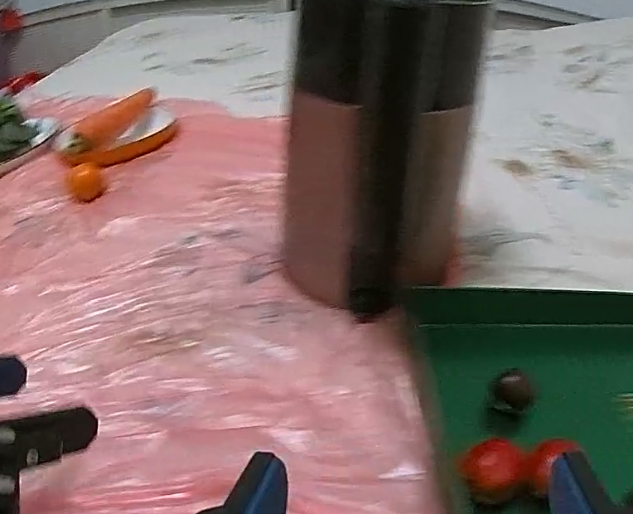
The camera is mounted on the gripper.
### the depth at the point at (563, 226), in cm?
44.9 centimeters

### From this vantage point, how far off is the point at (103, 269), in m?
0.395 meters

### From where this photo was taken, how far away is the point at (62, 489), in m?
0.219 meters

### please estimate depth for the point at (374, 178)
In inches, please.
10.2 inches

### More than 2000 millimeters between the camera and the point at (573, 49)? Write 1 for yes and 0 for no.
0

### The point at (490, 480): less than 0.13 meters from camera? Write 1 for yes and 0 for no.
0

